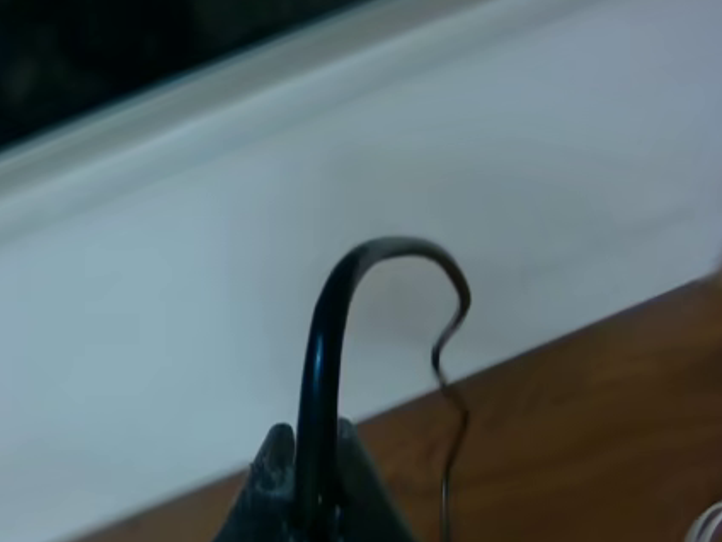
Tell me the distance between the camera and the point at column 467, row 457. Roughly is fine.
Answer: ~539 mm.
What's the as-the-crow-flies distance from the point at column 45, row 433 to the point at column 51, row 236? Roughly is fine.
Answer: ~201 mm.
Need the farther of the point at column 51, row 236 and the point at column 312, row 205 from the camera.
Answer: The point at column 312, row 205.
